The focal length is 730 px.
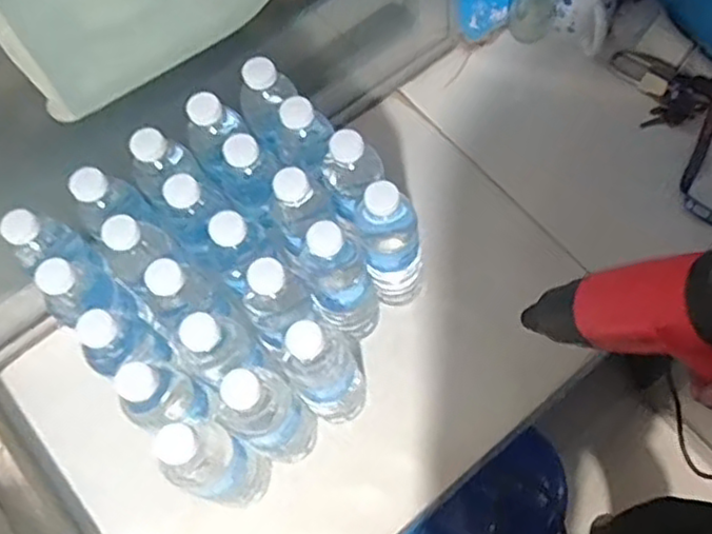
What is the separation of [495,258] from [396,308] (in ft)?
0.430

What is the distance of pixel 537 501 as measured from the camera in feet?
3.917

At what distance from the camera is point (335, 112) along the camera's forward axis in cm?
92.8

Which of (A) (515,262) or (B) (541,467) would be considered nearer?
(A) (515,262)

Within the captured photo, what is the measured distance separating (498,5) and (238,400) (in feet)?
2.076

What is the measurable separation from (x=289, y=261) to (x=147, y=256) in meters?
0.135

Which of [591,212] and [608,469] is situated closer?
[591,212]

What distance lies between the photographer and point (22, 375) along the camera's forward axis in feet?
2.831

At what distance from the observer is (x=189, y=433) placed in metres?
0.584

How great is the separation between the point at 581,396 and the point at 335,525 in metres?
0.970

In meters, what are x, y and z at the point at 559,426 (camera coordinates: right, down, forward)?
(0.454, 0.355, 1.579)

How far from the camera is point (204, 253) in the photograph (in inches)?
28.59

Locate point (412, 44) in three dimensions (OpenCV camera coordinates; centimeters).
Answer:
(7.2, -28.0, 91.7)

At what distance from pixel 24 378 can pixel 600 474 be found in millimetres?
1187

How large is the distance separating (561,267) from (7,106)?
1.910ft

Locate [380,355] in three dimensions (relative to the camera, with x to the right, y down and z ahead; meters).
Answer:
(0.028, 0.099, 0.808)

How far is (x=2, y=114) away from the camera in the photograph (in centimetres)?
69.5

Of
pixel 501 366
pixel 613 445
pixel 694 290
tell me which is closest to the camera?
pixel 694 290

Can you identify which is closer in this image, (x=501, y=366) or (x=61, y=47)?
(x=61, y=47)

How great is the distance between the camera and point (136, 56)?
69.6 cm

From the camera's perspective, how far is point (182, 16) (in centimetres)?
69.8

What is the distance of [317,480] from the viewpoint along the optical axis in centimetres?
76.3

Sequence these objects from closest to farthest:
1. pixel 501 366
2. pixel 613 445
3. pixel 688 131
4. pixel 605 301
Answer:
pixel 605 301 → pixel 501 366 → pixel 688 131 → pixel 613 445
